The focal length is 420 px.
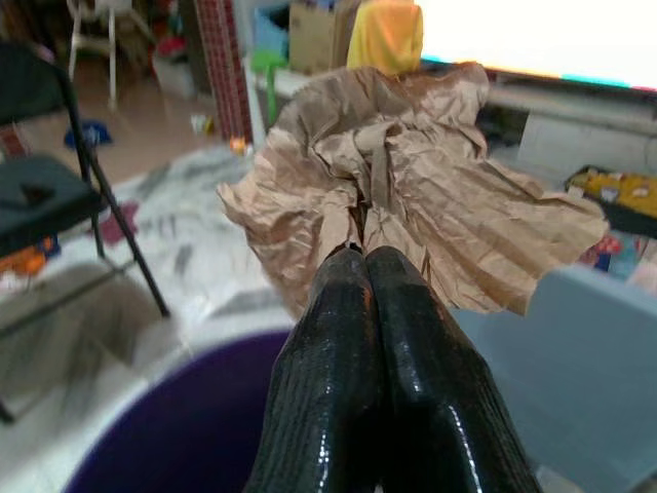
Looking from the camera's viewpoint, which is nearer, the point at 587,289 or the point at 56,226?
the point at 587,289

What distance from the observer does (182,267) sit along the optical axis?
1318 millimetres

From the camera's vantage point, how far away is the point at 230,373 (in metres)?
0.356

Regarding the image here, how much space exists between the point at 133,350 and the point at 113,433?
859 mm

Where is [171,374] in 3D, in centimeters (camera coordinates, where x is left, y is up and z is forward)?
(12.3, -10.6, 32.7)

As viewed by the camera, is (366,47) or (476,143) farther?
(366,47)

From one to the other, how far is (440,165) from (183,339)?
1077mm

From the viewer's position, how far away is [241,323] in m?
1.122

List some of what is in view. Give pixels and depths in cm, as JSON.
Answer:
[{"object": "brown paper", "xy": [400, 175], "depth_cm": 13.9}]

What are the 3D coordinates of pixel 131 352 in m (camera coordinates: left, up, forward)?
(0.501, -0.288, 1.061)

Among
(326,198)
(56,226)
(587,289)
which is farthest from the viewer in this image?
(56,226)

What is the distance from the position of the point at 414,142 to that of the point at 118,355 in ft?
3.681

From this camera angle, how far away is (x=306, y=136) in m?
0.158

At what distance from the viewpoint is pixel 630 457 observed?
34.0 cm

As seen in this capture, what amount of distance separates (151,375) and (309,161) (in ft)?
3.316

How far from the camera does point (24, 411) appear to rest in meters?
0.953

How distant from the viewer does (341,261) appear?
83 millimetres

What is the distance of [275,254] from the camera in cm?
14.9
